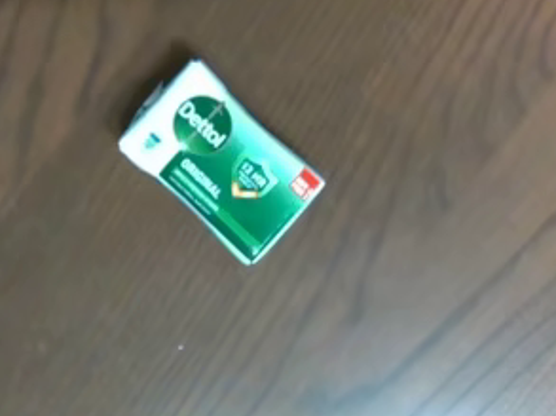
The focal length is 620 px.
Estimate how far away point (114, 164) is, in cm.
31.6
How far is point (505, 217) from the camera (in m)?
0.331
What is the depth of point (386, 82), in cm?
32.0
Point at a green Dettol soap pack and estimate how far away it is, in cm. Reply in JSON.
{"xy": [196, 141], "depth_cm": 28.8}
